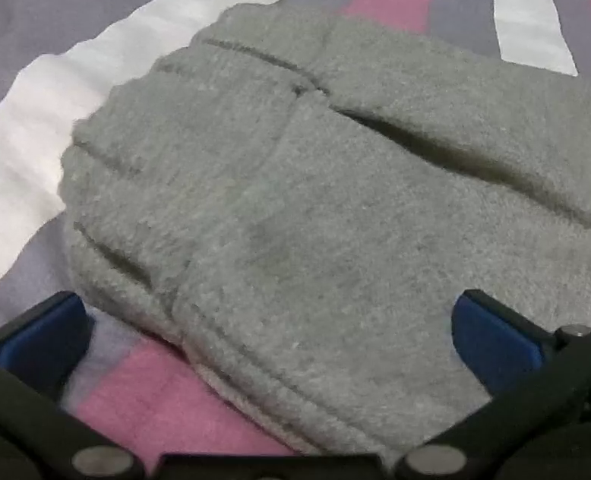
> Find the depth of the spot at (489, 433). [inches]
2.7 inches.
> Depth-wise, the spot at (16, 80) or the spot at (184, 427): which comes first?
The spot at (184, 427).
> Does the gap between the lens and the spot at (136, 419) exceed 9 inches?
No.
